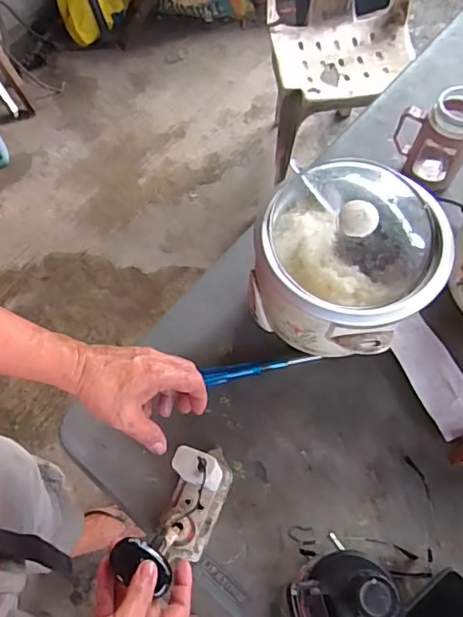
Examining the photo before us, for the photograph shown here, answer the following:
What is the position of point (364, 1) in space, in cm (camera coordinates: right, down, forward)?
(58.9, -137.9, 247.6)

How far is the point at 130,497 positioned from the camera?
0.640 m

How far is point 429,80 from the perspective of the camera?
1.081 metres

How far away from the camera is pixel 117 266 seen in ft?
5.765

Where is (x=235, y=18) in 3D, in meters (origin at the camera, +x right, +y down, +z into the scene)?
(0.006, -1.340, 2.487)

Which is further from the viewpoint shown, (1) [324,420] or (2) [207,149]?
(2) [207,149]

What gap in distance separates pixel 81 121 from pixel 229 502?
1.910 m

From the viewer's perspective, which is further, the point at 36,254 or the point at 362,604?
the point at 36,254

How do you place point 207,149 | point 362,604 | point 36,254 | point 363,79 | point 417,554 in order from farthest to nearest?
point 207,149
point 36,254
point 363,79
point 417,554
point 362,604

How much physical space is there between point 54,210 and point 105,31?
3.520 feet

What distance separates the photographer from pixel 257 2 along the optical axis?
254.3cm

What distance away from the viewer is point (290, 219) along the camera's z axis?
2.207 ft

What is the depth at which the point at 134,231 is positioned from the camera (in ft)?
5.984

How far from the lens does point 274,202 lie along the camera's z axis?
0.648 m

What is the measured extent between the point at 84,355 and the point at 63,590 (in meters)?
1.016

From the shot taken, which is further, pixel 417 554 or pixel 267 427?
pixel 267 427

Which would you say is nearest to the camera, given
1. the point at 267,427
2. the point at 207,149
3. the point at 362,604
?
the point at 362,604

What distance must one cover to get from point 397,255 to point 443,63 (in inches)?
26.63

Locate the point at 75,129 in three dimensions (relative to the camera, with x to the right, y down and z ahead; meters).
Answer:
(-0.638, -0.715, 2.075)

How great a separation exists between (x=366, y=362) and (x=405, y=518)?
0.214 m

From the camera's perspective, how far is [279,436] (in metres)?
0.695

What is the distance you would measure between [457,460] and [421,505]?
0.070 m

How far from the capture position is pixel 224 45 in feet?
7.806
